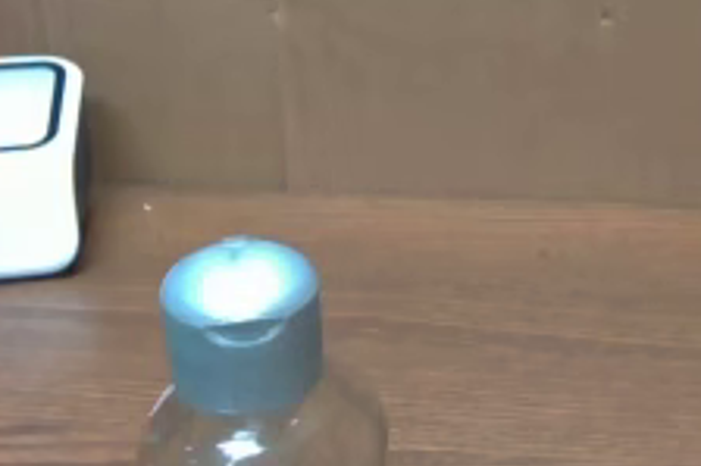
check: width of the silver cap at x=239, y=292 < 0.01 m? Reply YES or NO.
NO.
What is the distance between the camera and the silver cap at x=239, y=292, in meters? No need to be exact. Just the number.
0.19
